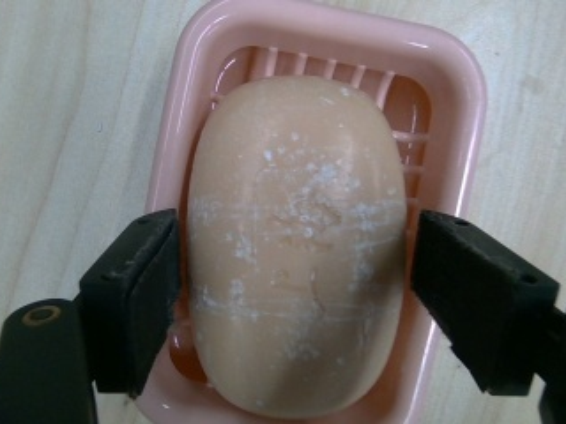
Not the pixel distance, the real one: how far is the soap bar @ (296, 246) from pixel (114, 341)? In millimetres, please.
38 millimetres

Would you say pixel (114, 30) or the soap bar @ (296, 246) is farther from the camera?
pixel (114, 30)

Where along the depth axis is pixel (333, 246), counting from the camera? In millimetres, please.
79 millimetres

